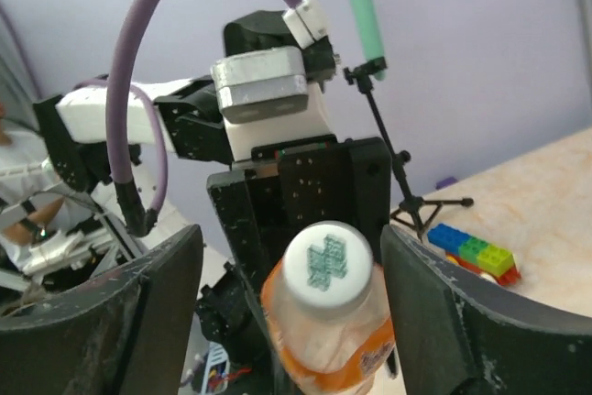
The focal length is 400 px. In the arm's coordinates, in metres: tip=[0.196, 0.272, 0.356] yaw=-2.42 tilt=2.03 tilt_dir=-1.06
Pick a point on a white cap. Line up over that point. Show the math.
White cap: at (328, 257)
Going straight down, the gripper lands: below the picture
Error right in the picture ≈ 0.012 m
Error up in the picture ≈ -0.021 m (measured in the arm's xy plane; from this camera angle, the point appears above the landing spot)
Picture right, in the arm's axes = (cos(yaw), sin(yaw)) = (cos(-2.42), sin(-2.42)) = (-0.751, -0.661)
Picture up, in the arm's axes = (-sin(yaw), cos(yaw)) = (0.661, -0.751)
Move = error right × picture right + error up × picture up = 0.012 × (-0.751, -0.661) + (-0.021) × (0.661, -0.751) = (-0.023, 0.008) m
New position = tip + move = (0.196, 0.272) + (-0.023, 0.008) = (0.173, 0.280) m
Distance to move = √((-0.023)² + 0.008²) = 0.024 m
Lined up already (within 0.02 m)? 0.024 ≥ 0.02, so no
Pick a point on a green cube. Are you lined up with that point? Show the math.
Green cube: at (496, 257)
Going straight down, the gripper lands: below the picture
Error right in the picture ≈ 0.162 m
Error up in the picture ≈ 0.302 m
Picture right, in the arm's axes = (cos(yaw), sin(yaw)) = (cos(-2.42), sin(-2.42)) = (-0.751, -0.661)
Picture up, in the arm's axes = (-sin(yaw), cos(yaw)) = (0.661, -0.751)
Move = error right × picture right + error up × picture up = 0.162 × (-0.751, -0.661) + 0.302 × (0.661, -0.751) = (0.078, -0.334) m
New position = tip + move = (0.196, 0.272) + (0.078, -0.334) = (0.274, -0.062) m
Distance to move = √(0.078² + (-0.334)²) = 0.343 m
Lined up (within 0.02 m)? 0.343 ≥ 0.02, so no
